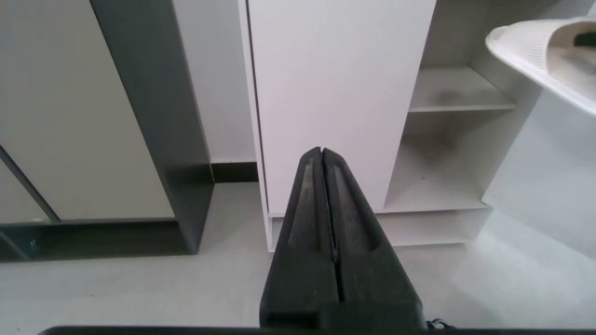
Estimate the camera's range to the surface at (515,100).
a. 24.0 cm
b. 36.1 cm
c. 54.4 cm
c.

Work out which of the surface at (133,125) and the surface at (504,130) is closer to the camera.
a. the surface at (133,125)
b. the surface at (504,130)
a.

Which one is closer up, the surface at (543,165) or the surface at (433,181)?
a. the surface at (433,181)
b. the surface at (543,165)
b.

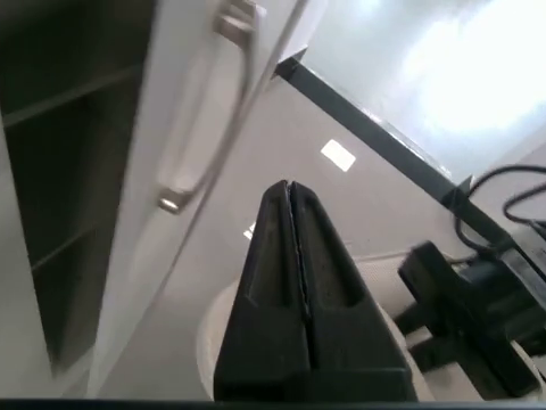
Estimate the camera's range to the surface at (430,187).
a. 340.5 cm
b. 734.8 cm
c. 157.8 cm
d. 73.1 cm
c.

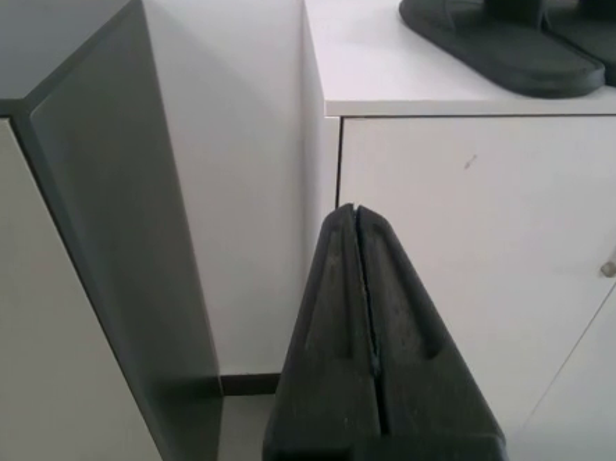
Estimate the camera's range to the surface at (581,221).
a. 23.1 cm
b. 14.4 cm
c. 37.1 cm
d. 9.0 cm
c.

